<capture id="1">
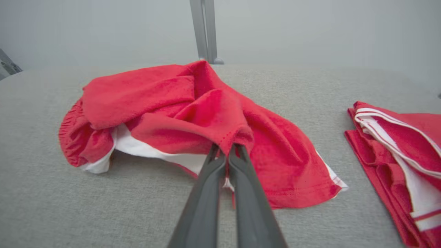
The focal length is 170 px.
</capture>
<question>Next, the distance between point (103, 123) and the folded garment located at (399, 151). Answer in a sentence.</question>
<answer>I get 0.313 m.</answer>
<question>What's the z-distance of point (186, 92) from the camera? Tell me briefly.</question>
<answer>Roughly 0.160 m from the viewpoint.</answer>
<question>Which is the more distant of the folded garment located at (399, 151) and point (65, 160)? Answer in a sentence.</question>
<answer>Point (65, 160) is farther.</answer>
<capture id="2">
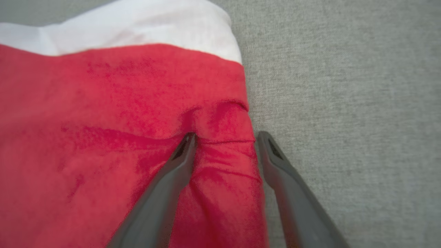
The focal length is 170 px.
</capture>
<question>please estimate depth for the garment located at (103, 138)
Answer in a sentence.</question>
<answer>That's 0.109 m.</answer>
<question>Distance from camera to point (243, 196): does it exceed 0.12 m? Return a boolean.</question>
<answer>False</answer>
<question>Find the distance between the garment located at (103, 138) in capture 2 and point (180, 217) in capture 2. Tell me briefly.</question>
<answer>Best guess: 0.071 m.</answer>
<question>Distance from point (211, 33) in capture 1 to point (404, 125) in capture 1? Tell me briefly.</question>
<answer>About 0.583 m.</answer>
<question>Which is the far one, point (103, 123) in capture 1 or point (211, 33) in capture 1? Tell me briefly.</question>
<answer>Looks like point (211, 33) in capture 1.</answer>
